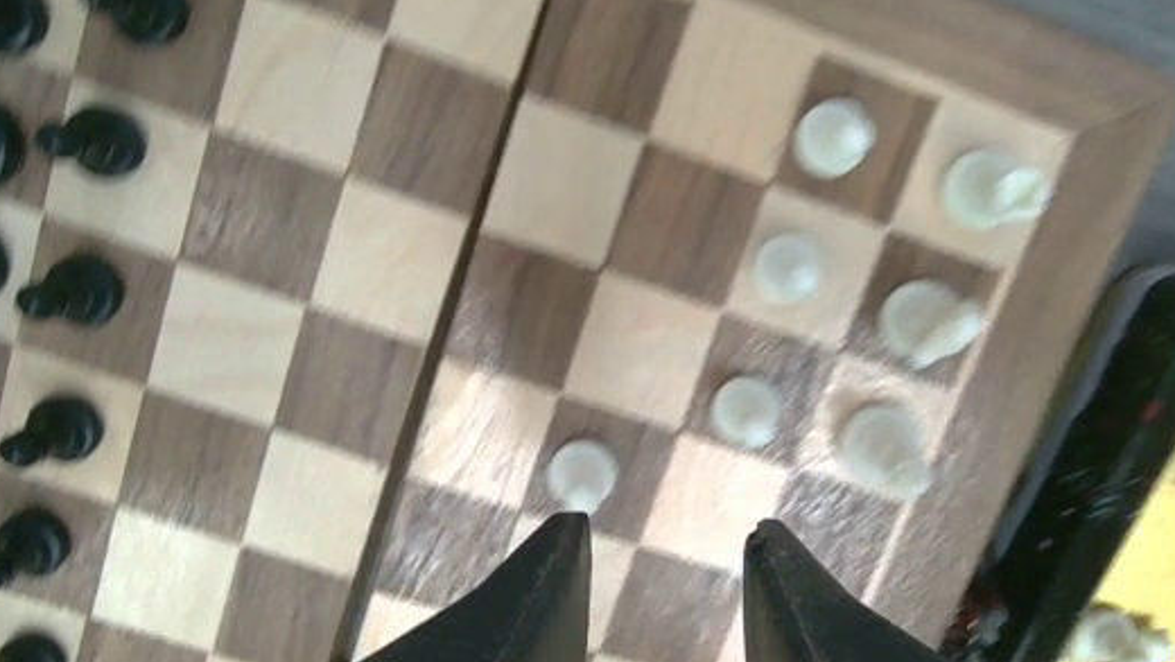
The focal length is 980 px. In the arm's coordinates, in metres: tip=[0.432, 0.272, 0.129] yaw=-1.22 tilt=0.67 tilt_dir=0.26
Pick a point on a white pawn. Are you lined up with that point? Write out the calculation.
White pawn: at (927, 317)
Spot straight below the gripper: (638, 423)
Gap right in the image ≈ 0.063 m
Gap up in the image ≈ 0.027 m
Image right, in the arm's axes = (cos(yaw), sin(yaw)) = (cos(-1.22), sin(-1.22)) = (0.344, -0.939)
Image up, in the arm's axes = (-sin(yaw), cos(yaw)) = (0.939, 0.344)
Move = gap right × image right + gap up × image up = 0.063 × (0.344, -0.939) + 0.027 × (0.939, 0.344) = (0.047, -0.050) m
Target = tip + move = (0.432, 0.272) + (0.047, -0.050) = (0.479, 0.222) m
Distance to move = √(0.047² + (-0.050)²) = 0.069 m
Lined up (within 0.02 m)? 0.069 ≥ 0.02, so no
